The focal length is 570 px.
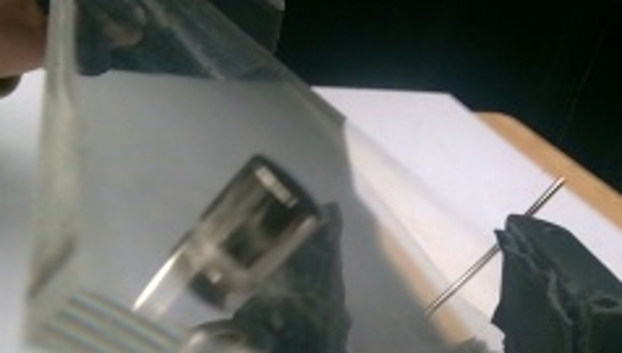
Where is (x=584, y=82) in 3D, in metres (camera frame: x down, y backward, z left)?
(-0.243, -1.424, -0.704)

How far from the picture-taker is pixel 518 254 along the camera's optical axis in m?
0.090

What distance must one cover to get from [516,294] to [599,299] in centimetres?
2.0

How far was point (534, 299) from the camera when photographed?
0.082 metres

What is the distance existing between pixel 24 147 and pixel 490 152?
40.8cm

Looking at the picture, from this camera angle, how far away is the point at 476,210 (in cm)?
45.3

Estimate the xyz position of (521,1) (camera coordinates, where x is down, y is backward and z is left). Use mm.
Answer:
(-400, -1297, -484)

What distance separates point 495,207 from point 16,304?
0.348 metres

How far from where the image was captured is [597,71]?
1406 mm

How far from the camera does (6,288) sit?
297 mm

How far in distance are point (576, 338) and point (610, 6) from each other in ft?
4.849

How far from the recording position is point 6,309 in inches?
11.21

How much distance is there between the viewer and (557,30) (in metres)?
1.355

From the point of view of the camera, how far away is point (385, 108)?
620 millimetres

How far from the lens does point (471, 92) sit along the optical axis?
1366 millimetres

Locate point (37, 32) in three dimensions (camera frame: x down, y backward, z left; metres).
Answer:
(-0.076, -0.325, 0.144)

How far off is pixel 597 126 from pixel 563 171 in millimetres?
992
